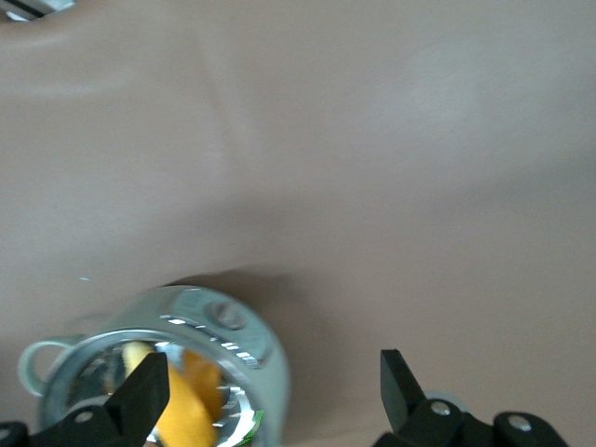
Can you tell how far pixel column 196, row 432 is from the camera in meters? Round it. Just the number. 0.38
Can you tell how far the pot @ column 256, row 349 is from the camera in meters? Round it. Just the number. 0.38
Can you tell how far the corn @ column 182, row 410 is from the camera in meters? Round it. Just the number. 0.37
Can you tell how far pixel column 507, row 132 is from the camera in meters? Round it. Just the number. 0.40
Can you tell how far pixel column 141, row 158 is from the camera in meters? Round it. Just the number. 0.44
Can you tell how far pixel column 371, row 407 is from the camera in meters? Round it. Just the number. 0.47
